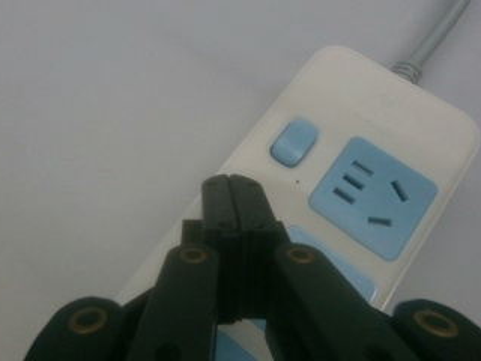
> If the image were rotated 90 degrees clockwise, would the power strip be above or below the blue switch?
below
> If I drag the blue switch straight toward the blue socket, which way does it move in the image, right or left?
right
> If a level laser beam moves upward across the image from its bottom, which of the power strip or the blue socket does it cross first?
the blue socket
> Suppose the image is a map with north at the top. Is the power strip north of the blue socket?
yes
